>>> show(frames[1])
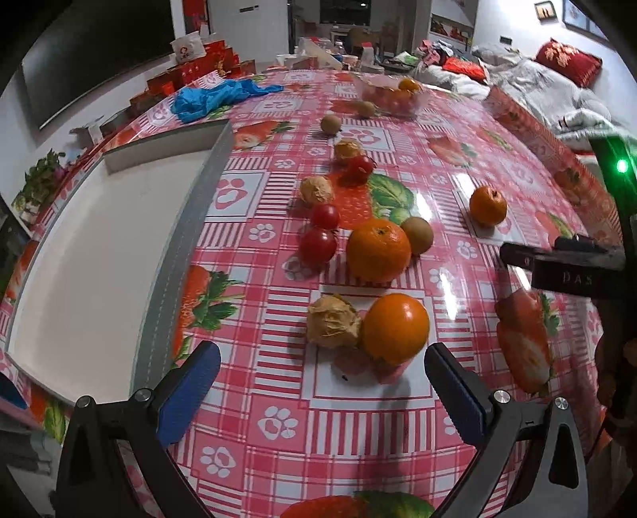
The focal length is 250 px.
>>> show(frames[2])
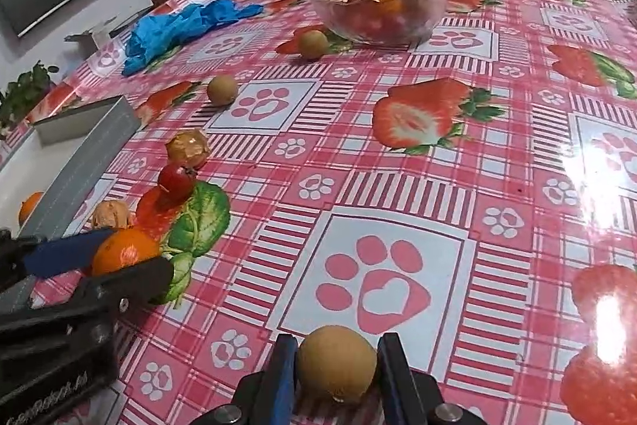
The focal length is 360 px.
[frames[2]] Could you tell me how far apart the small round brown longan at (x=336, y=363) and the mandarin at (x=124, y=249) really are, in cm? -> 12 cm
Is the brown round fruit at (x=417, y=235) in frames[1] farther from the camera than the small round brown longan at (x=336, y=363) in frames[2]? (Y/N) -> Y
